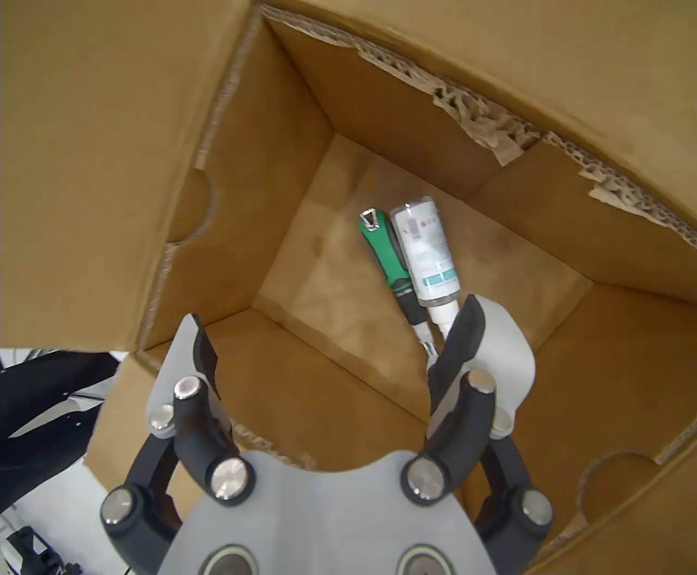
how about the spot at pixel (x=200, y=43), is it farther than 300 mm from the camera nope
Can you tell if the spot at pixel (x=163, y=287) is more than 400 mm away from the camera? nope
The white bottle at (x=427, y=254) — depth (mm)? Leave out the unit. 232
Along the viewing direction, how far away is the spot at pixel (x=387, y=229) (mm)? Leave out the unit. 251
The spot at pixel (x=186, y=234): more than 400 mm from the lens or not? nope
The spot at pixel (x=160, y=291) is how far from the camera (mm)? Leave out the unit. 191
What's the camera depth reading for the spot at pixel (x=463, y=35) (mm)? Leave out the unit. 96
